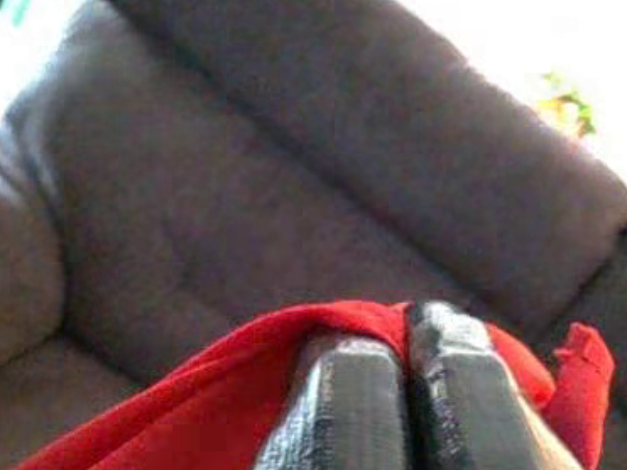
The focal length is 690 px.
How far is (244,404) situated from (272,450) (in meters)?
0.038

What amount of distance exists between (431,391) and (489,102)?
0.741m

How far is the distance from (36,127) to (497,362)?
767mm

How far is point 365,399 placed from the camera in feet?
0.219

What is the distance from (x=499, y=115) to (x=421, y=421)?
743 millimetres

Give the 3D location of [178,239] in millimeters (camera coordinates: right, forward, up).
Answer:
(-146, 749, -5)

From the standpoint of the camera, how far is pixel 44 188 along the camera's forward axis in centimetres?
74.6

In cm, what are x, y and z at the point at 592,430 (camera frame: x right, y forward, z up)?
(3.9, 9.3, -2.7)

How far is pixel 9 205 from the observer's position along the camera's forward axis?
696 millimetres

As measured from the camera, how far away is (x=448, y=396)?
2.61 inches

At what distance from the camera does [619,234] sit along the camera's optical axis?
0.791 metres

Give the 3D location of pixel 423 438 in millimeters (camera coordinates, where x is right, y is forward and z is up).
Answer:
(11, 65, -20)

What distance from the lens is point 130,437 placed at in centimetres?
10.5

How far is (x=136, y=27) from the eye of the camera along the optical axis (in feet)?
2.576

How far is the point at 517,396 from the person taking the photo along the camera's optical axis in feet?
0.222

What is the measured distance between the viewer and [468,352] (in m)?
0.075
